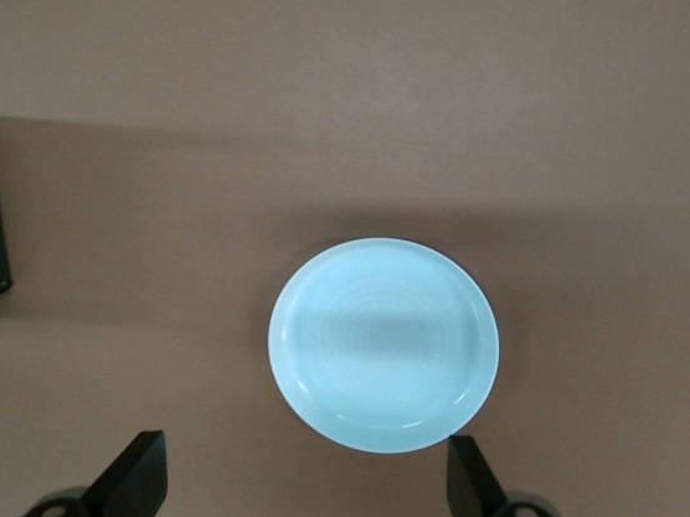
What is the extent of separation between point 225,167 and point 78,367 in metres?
0.24

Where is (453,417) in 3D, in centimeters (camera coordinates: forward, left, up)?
(39.2, -9.0, -13.1)

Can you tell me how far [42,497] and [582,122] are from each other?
618mm

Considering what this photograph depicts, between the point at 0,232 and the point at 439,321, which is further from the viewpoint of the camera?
the point at 0,232

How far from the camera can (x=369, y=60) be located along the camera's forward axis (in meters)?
0.36

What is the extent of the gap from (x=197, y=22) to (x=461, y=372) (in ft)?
1.13

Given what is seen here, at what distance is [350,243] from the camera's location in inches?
14.98

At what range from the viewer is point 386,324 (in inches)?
15.61

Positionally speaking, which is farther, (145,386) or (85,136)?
(145,386)

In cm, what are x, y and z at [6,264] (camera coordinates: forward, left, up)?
(43.7, 31.2, -0.6)

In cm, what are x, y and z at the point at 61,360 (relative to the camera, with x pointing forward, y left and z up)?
(45.3, 27.2, -9.8)

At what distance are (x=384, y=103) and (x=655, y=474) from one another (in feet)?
1.24

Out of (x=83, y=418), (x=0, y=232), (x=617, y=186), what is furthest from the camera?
(x=83, y=418)

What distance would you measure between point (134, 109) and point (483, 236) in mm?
299

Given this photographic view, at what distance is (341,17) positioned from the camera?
1.170 ft

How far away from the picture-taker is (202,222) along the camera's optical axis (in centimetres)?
40.5

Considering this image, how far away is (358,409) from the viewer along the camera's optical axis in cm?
41.2

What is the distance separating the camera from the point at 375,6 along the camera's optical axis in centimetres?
35.2

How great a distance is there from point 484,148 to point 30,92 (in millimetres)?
375

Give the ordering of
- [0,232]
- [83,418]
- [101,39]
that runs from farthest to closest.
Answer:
[83,418] > [0,232] > [101,39]

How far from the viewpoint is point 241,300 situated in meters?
0.41

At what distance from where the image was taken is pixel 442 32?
0.35 m

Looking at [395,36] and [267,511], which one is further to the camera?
[267,511]
